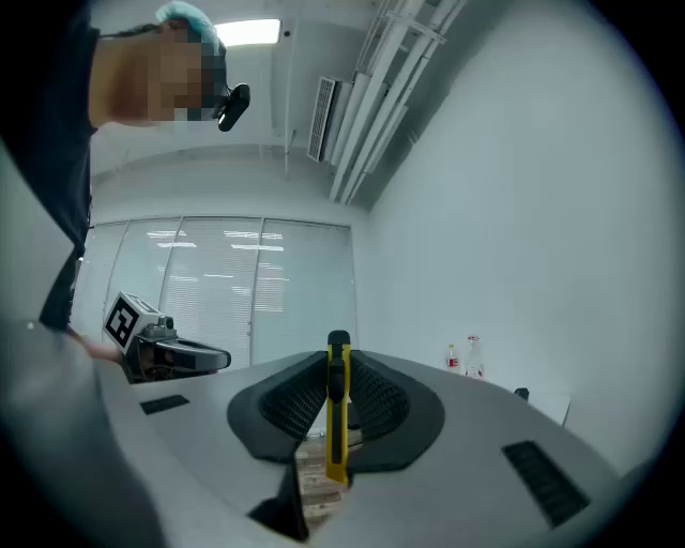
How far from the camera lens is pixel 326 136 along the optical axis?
1.45m

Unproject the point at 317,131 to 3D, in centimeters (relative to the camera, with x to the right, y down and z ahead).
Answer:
(-25.8, -149.5, 138.8)

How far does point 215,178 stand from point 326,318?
2.62 metres

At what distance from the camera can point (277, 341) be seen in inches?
60.08

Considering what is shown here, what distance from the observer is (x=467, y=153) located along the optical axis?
2.509 ft

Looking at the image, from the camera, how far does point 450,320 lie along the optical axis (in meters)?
0.91

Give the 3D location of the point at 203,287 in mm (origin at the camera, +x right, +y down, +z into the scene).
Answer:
(-1522, 171, 1470)

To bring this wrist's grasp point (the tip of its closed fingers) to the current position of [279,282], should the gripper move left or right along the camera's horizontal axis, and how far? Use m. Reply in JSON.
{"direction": "left", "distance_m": 0.678}

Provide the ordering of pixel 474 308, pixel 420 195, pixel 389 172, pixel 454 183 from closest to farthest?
pixel 474 308, pixel 454 183, pixel 420 195, pixel 389 172

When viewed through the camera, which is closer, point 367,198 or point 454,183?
point 454,183

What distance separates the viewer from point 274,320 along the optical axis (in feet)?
5.20

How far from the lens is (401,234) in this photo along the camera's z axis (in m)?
1.52

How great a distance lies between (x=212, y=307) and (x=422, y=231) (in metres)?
2.18

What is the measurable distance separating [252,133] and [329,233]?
1847 millimetres

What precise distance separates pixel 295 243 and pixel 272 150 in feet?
5.64

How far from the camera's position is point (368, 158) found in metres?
1.60

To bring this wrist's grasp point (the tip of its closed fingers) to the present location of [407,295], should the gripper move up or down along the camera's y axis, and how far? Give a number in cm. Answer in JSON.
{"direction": "down", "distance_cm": 16.1}

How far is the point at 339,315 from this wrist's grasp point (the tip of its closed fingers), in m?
1.74

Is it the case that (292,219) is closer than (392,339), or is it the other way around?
(392,339)

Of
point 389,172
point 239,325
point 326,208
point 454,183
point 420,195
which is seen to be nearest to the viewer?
point 454,183

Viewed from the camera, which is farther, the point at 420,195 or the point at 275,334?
the point at 275,334

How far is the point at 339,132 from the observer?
1.36 meters

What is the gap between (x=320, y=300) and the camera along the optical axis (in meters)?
1.78

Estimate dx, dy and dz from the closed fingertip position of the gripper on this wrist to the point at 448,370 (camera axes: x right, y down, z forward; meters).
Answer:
(0.669, 0.558, 0.692)

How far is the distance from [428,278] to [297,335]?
1363 millimetres

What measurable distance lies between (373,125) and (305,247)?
151.2cm

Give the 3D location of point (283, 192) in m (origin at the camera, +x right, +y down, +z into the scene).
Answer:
(-0.834, -1.139, 2.099)
